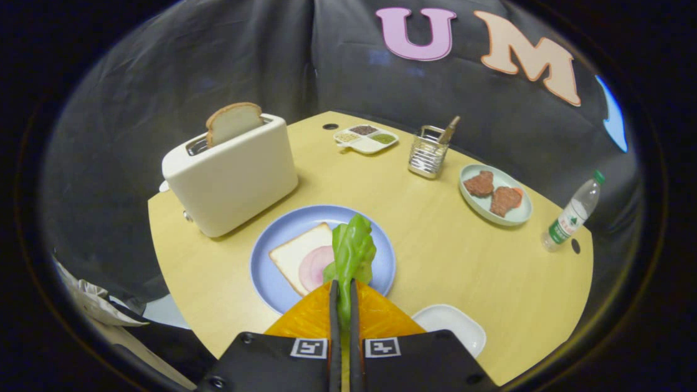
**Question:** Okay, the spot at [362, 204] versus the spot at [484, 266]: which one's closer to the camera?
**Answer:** the spot at [484, 266]

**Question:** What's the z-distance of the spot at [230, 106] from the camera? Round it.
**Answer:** 0.23 metres

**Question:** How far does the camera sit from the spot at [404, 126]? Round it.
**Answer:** 0.72 metres

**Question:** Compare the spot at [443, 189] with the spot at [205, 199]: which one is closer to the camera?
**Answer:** the spot at [205, 199]

